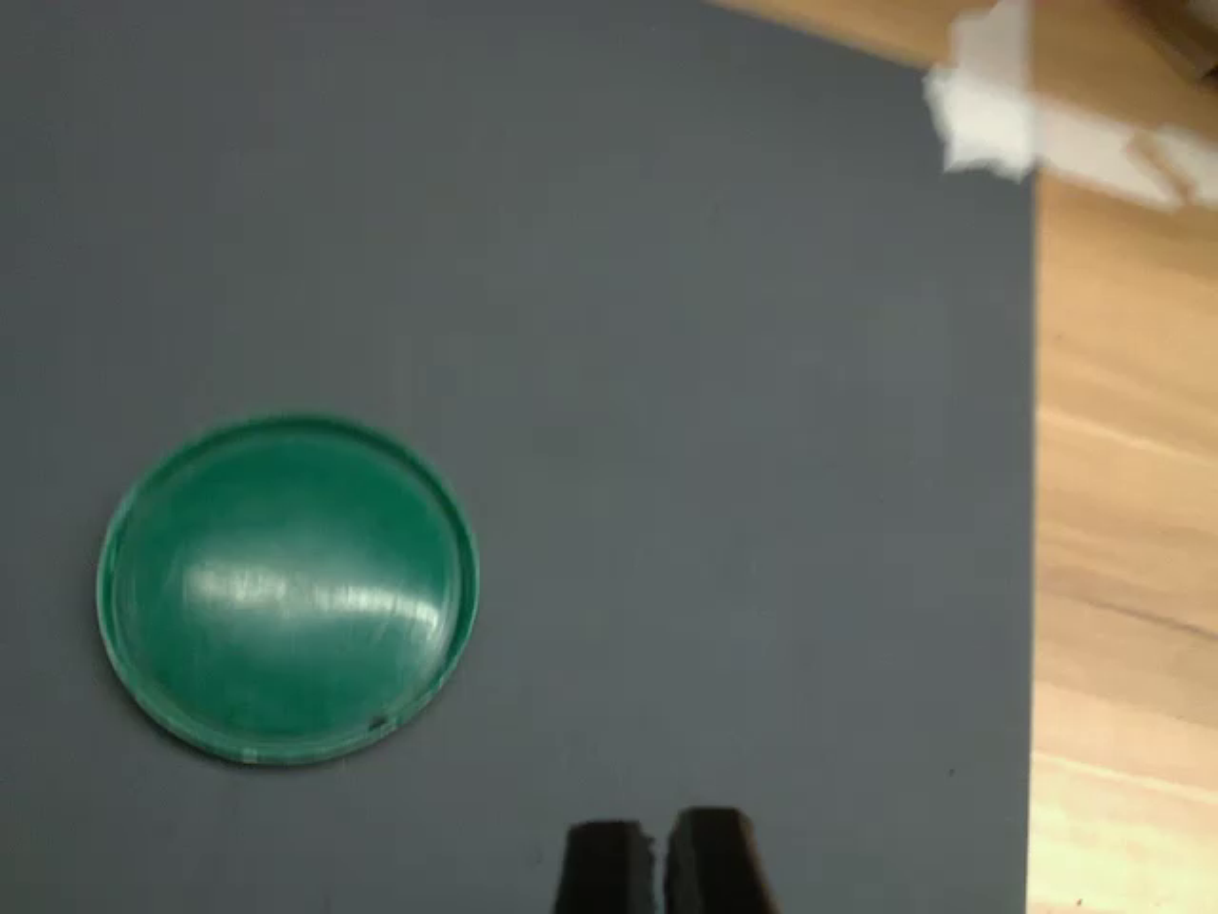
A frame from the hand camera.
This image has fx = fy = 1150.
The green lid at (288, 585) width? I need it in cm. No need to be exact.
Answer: Just about 9 cm.
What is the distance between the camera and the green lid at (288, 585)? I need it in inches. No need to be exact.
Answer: 11 in.
